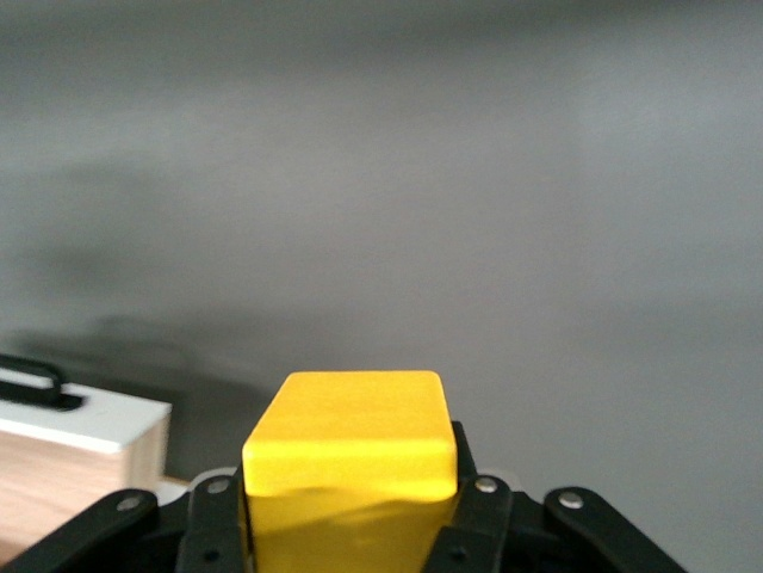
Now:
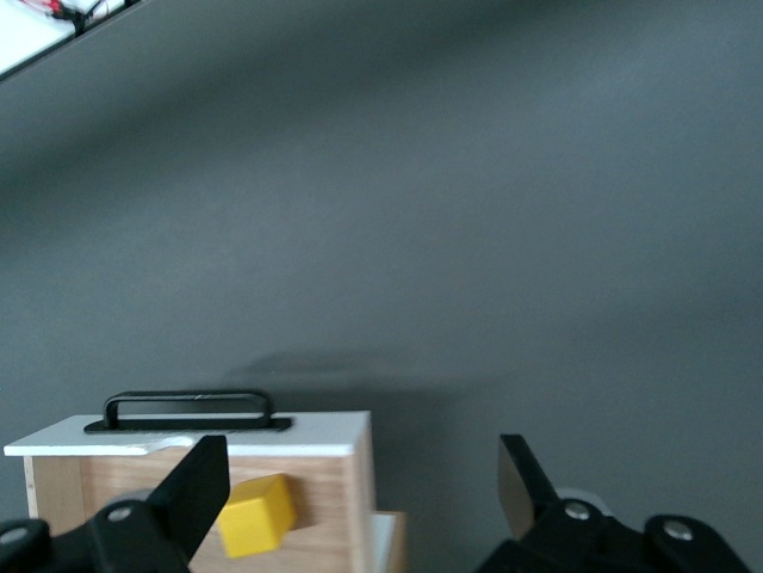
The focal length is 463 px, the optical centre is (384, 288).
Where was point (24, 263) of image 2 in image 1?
out of view
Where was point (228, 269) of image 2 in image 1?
[75, 226]
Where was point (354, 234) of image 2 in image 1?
[207, 226]
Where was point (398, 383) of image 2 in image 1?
[225, 375]
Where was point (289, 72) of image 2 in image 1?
[168, 41]
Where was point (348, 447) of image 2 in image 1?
[118, 444]
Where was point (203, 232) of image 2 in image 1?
[54, 182]
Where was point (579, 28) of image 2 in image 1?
[465, 84]
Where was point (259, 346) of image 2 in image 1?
[96, 309]
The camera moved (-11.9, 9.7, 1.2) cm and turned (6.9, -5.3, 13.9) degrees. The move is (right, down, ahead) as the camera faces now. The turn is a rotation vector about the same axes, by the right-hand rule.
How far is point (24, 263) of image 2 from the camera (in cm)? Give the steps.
Match in image 1: out of view, so can't triangulate
Depth by eye ≈ 56.5 cm
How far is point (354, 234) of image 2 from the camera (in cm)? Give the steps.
Match in image 1: (207, 226)
Lens distortion: small
Corrected for the turn = (207, 226) rotated by (-6.9, 5.3, -13.9) degrees = (252, 320)
Disparity in x = 252 - 354 = -102 px
Pixels from centre = 252 - 384 = -132 px
Depth = (focal length · move right - pixels from centre · move ahead) / disparity = (463 · (-11.9) - (-132) · 1.2) / (-102) = (-5509.7 - (-158.4)) / (-102) = -5351.3 / (-102) = 52.5 cm
